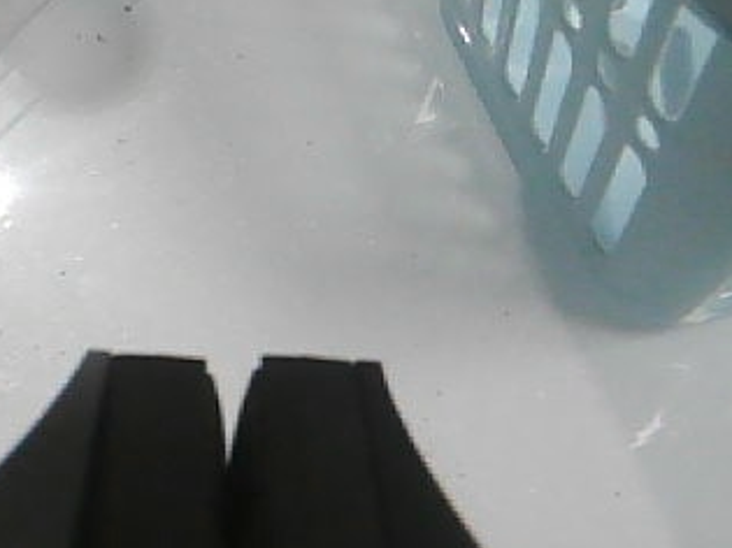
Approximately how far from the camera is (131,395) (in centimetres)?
10.6

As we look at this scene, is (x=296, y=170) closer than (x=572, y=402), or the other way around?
(x=572, y=402)

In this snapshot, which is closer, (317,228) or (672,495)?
(672,495)

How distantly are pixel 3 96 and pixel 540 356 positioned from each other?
0.20 m

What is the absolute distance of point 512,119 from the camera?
14.50 inches

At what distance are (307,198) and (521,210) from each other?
0.07m

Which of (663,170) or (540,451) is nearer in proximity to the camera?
(663,170)

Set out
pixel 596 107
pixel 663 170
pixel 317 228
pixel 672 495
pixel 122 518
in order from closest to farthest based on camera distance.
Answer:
pixel 122 518 < pixel 663 170 < pixel 596 107 < pixel 672 495 < pixel 317 228

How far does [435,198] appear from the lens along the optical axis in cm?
37.3

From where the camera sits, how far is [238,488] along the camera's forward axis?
0.317 feet

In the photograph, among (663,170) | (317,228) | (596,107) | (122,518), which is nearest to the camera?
(122,518)

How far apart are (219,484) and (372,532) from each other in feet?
0.05

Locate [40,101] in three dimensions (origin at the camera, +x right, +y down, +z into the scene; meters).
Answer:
(-0.110, -0.059, 0.376)

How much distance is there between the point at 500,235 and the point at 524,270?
0.01 metres

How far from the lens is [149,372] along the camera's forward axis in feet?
0.37

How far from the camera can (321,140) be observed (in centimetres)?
37.9

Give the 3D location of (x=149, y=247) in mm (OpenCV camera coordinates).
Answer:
(-68, -8, 356)

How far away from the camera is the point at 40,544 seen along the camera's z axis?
0.263 feet

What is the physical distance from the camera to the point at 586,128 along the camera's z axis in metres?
0.32

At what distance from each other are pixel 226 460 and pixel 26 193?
0.28m

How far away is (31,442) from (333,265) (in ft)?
0.88

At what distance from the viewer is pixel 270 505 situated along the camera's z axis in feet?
0.30

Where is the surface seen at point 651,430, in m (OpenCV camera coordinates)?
(0.081, 0.044, 0.347)
